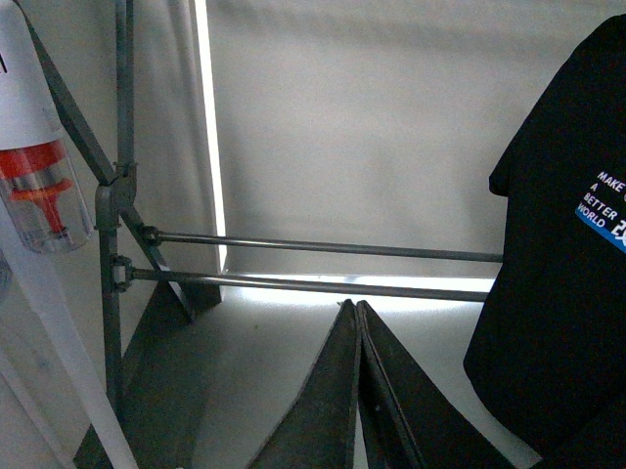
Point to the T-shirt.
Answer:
(558,294)

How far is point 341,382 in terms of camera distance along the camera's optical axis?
7.1cm

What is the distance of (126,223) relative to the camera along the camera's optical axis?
3.325 ft

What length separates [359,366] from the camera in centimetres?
8.0

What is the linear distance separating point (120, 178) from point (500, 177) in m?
0.833

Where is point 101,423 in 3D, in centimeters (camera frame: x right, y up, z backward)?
(-40.8, -35.4, -74.6)

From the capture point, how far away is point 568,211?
641 mm

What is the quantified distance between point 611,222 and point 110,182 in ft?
3.062

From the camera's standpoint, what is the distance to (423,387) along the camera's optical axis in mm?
70

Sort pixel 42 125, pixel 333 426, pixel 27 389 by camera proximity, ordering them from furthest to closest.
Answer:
pixel 27 389 > pixel 42 125 > pixel 333 426

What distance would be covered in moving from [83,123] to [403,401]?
2.759ft

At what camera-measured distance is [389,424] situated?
0.229 ft

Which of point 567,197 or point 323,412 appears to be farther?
point 567,197

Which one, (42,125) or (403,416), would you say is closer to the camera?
(403,416)

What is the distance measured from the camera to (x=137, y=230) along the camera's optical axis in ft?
3.511

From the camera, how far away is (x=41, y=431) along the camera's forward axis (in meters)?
0.840

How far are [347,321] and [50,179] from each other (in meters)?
0.568

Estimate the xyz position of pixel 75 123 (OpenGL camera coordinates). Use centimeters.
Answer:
(-43.2, 21.3, -70.5)
